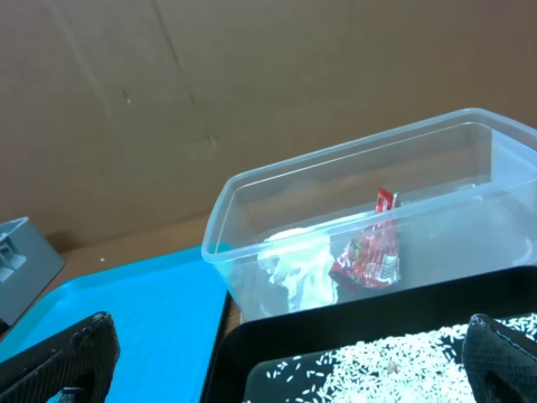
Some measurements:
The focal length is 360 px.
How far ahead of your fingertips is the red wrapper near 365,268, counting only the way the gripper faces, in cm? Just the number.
18.7
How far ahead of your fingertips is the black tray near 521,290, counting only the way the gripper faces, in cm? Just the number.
15.3
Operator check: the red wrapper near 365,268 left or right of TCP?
right
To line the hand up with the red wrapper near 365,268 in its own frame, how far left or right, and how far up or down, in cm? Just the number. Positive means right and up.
(6.4, -11.0)
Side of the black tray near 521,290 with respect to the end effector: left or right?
right
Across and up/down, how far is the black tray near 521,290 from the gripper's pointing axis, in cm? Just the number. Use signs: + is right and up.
(17.9, -10.8)
